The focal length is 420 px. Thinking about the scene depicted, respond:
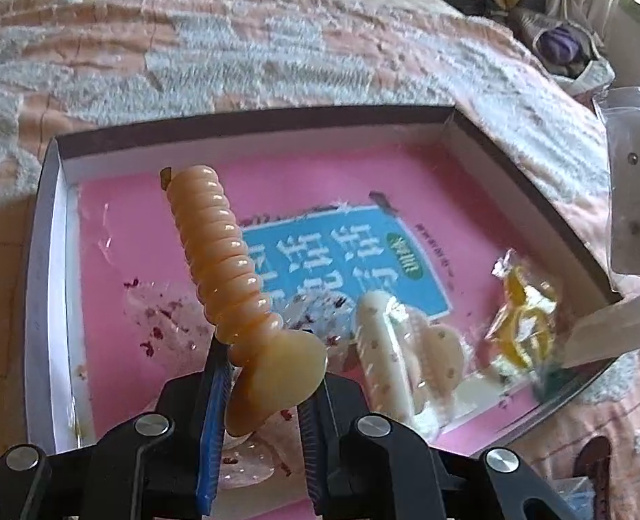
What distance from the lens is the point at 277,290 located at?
0.211 m

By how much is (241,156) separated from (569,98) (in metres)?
0.557

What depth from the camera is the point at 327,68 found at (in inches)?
15.58

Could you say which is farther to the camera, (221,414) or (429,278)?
(429,278)

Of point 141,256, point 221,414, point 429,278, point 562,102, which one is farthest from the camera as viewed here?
point 562,102

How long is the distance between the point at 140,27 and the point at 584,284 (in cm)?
48.4

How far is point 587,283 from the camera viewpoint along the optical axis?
0.235 metres

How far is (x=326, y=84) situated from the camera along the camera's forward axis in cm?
37.3

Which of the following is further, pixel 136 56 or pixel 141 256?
pixel 136 56

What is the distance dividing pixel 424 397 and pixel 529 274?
0.430 feet

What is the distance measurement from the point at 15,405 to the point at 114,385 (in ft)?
0.159

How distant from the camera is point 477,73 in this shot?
49.4 cm

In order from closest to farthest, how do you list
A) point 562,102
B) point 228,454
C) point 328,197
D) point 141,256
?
point 228,454 → point 141,256 → point 328,197 → point 562,102

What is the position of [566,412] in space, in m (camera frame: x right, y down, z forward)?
(0.145, 0.087, 0.203)

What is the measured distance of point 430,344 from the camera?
17.5cm

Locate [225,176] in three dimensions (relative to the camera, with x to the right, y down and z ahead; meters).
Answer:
(-0.059, -0.053, 0.258)

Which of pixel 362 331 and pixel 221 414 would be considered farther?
pixel 362 331

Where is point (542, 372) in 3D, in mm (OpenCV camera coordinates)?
(127, 63, 210)

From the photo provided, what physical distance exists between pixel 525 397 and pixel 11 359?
25.7 centimetres

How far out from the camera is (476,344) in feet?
0.706

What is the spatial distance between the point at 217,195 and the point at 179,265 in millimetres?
106

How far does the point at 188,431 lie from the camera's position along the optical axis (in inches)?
3.01

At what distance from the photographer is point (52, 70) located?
1.011ft
